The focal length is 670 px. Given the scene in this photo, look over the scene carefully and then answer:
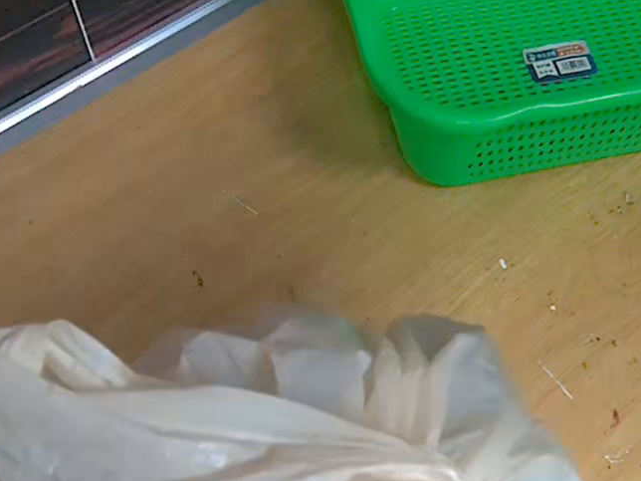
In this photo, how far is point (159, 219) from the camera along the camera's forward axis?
0.486 metres

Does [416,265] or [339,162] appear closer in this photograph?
[416,265]

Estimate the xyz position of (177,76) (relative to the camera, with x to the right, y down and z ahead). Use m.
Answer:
(-0.111, -0.115, 0.562)

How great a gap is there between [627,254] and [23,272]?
1.362ft

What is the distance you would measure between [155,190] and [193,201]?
0.096 feet

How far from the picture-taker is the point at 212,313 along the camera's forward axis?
444 millimetres

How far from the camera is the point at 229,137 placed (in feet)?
1.728

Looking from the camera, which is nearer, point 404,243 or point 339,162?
point 404,243

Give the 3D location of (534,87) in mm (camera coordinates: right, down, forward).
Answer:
(165, -105, 543)

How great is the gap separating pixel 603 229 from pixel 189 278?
29.0 cm

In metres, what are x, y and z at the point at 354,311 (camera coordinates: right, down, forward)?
(0.024, 0.046, 0.443)

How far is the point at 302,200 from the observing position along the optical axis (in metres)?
0.494

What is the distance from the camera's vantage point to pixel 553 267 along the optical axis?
1.517 ft

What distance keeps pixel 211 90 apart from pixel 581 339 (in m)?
0.327

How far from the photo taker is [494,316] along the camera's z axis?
17.41 inches

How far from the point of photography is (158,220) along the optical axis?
48.5cm

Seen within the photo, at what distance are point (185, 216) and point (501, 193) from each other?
226mm

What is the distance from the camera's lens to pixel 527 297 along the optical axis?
44.9cm

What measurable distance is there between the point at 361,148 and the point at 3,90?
0.277 m

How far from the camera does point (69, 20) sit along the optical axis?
550mm
